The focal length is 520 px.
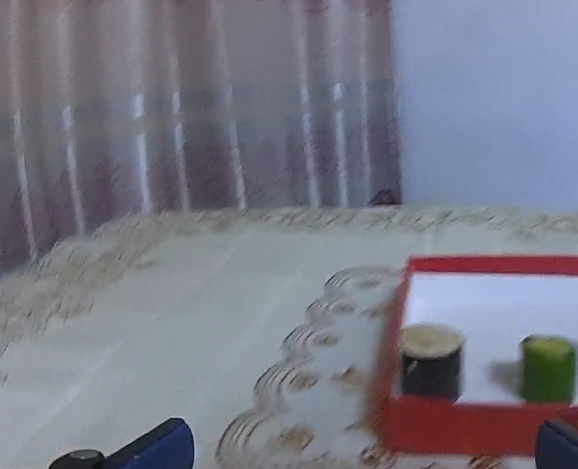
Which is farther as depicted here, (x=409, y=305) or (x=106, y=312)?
(x=106, y=312)

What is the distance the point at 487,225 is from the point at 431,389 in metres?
0.36

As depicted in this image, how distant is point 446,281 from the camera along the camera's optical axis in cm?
38.0

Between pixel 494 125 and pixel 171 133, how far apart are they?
0.75 m

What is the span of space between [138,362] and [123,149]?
629mm

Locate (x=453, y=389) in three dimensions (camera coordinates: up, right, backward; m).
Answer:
(-0.081, 0.086, -0.255)

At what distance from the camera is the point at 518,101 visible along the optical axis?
1118 millimetres

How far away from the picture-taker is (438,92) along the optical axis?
4.123 feet

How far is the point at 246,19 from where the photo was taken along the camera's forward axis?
3.265 feet

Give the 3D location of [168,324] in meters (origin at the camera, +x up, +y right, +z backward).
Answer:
(-0.069, -0.096, -0.399)

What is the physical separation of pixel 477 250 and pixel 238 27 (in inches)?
28.29

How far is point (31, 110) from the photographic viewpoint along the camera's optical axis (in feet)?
2.49

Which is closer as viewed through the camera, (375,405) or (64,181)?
(375,405)

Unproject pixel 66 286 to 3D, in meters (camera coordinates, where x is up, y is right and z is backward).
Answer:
(-0.048, -0.234, -0.507)

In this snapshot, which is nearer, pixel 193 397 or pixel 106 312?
pixel 193 397

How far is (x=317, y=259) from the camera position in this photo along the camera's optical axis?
50.9 cm

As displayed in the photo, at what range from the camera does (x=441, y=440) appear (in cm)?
21.8

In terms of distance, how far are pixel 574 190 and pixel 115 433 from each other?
113.0cm

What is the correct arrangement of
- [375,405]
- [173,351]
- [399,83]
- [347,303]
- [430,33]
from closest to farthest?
[375,405], [173,351], [347,303], [430,33], [399,83]

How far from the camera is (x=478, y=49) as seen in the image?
1.15 metres

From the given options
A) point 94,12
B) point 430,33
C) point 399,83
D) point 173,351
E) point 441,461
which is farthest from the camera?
point 399,83

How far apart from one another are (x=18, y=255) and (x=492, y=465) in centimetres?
76.2

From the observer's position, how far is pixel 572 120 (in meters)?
1.04
